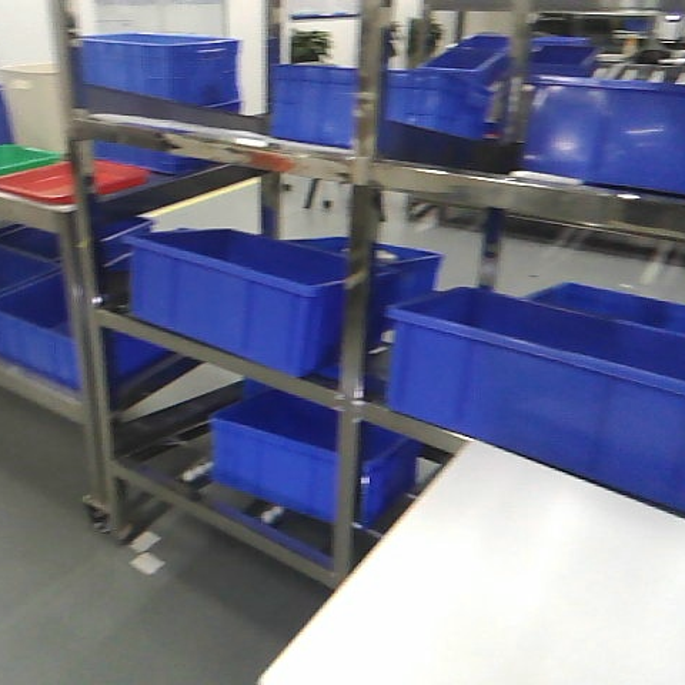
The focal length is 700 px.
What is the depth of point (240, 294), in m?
1.276
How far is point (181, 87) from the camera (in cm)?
179.5
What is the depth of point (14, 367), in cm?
192.5
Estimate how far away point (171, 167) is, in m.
1.838
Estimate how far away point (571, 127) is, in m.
1.258
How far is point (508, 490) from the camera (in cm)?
89.6
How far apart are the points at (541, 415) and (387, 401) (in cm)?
24.1
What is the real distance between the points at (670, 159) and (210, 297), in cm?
81.8
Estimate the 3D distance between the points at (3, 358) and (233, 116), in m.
0.907
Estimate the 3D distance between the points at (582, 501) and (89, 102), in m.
1.191
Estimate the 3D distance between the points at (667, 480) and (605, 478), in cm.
7.8
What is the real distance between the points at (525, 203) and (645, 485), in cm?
41.1
